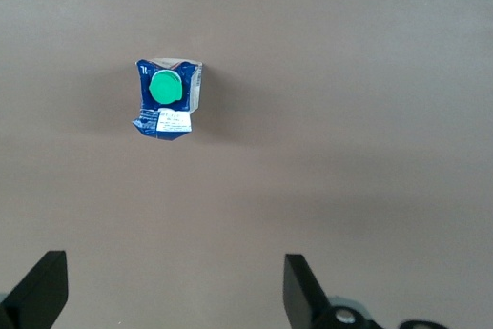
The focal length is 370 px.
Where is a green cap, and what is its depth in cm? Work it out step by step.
Position in the image: (166, 83)
Endpoints: (165, 70), (165, 104)
Apparent size = 104 − 70 = 34 px
Physical size ≈ 3.4 cm
Distance = focal length × physical size / apparent size = 370 × 3.4 / 34 = 37.0 cm
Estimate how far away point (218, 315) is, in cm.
63.5
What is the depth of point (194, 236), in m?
0.609
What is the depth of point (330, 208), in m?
0.594
